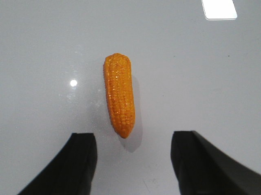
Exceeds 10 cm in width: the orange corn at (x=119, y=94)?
No.
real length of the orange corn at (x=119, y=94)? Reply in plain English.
The real-world length of the orange corn at (x=119, y=94) comes to approximately 13.4 cm.
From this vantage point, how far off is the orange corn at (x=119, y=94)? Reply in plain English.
The orange corn at (x=119, y=94) sits 29.2 cm from the camera.
